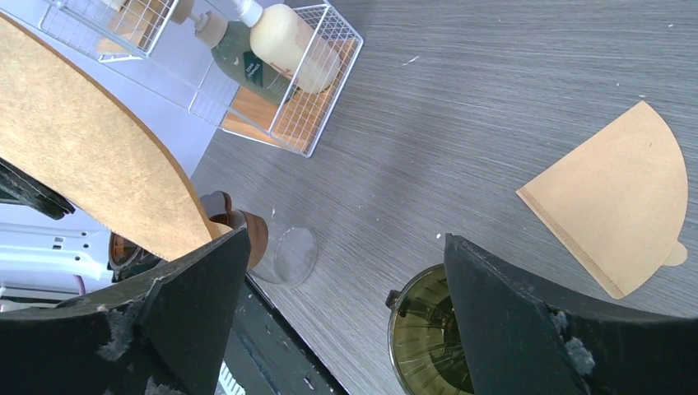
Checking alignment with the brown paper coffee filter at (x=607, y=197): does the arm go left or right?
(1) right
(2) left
1
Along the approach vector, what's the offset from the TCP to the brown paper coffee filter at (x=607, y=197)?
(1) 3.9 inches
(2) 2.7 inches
1
